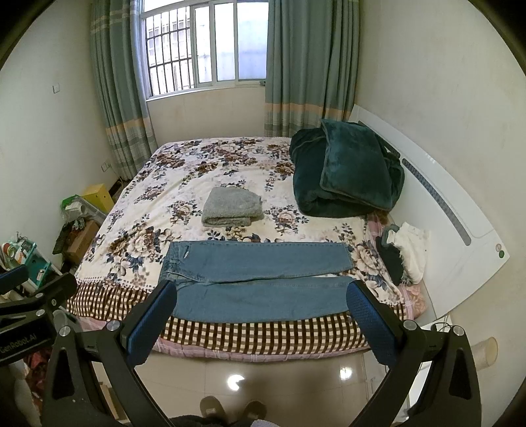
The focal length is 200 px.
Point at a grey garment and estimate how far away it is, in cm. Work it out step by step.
Location: (232, 206)
Edges: (203, 206), (261, 206)
Size in the image = 261 - 203 = 58 px
Actual size ≈ 29.1 cm
Distance from the camera = focal length · actual size / size in the image = 200 · 29.1 / 58 = 100.3 cm
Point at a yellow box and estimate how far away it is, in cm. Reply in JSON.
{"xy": [95, 194], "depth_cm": 145.1}
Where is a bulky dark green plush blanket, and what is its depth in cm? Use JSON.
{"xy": [346, 174], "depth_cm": 89.2}
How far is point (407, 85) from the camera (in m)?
0.799
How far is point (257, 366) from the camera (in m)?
0.868
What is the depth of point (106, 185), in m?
1.889
